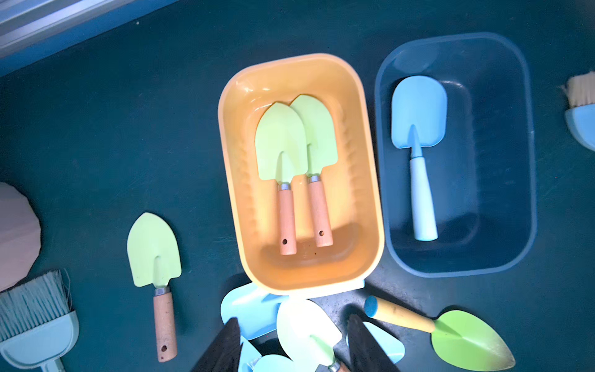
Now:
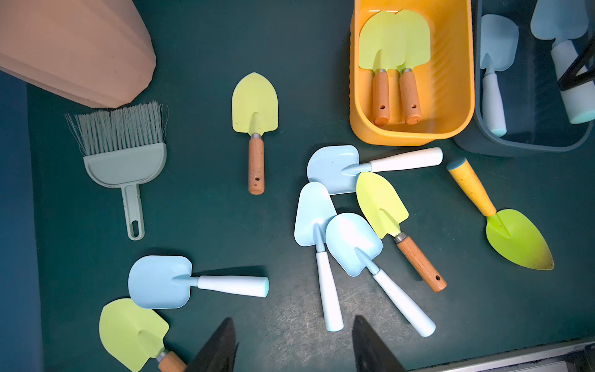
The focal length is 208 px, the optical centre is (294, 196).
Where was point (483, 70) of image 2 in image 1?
[409, 149]
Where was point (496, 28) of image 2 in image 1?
[418, 93]
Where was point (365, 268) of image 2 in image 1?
out of view
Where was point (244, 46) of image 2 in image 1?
[129, 183]
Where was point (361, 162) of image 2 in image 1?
hidden
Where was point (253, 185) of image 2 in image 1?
[160, 358]
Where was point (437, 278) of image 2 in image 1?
out of view
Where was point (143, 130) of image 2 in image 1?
[46, 305]
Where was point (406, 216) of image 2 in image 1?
[340, 337]
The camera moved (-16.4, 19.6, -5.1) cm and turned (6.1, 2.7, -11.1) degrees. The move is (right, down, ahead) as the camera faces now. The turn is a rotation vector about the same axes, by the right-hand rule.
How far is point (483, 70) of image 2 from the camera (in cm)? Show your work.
In image 1: (409, 149)
Lens distortion: small, but non-square pixels can throw off triangulation
Estimated depth ≈ 34.6 cm
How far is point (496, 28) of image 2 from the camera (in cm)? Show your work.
In image 1: (418, 93)
Lens distortion: small, but non-square pixels can throw off triangulation
Estimated depth ≈ 34.0 cm
